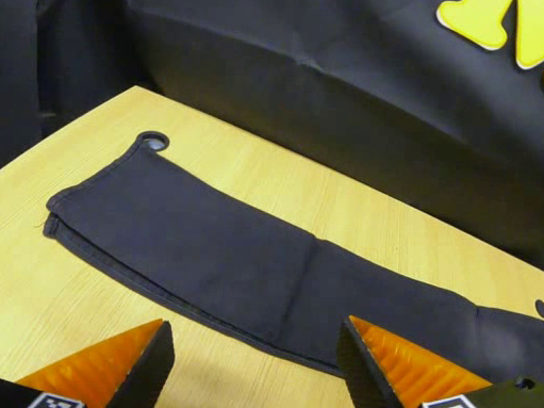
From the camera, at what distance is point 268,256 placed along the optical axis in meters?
0.467

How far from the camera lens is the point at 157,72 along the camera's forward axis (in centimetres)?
62.1

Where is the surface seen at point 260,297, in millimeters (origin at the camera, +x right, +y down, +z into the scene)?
(-14, 134, 415)

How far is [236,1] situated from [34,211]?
0.480m

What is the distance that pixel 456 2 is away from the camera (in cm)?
37.3

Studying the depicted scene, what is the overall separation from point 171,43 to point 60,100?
0.416 m

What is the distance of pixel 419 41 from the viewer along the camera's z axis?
442mm

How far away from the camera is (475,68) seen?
43.5cm

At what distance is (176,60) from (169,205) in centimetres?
33.5

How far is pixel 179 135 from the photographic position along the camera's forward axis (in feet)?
1.943

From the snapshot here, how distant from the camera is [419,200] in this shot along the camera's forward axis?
65.2 centimetres

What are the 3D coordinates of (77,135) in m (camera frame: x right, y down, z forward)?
(-0.331, -0.129, 0.501)

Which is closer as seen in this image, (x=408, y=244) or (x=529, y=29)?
(x=529, y=29)

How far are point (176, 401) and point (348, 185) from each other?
0.518 meters

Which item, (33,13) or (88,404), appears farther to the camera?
(33,13)

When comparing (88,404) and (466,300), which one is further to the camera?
(466,300)

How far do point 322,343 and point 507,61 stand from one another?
0.550m

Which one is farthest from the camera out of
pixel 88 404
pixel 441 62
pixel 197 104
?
pixel 197 104

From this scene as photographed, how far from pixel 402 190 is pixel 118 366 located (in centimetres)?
63.9

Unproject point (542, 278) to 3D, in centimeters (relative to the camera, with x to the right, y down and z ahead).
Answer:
(68.7, 22.2, 64.6)

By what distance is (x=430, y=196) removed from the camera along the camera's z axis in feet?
2.080

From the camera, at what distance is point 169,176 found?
19.74 inches

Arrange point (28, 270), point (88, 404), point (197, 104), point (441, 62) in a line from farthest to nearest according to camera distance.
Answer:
1. point (197, 104)
2. point (441, 62)
3. point (28, 270)
4. point (88, 404)
